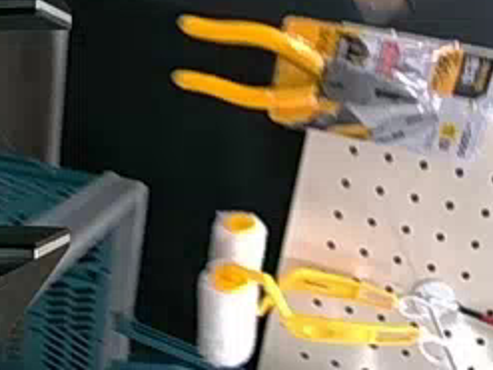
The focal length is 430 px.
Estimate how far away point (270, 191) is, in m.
0.44
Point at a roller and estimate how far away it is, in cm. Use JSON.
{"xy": [232, 311], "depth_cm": 30.3}
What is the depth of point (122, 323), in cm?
35.1
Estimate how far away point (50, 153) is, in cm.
47.6
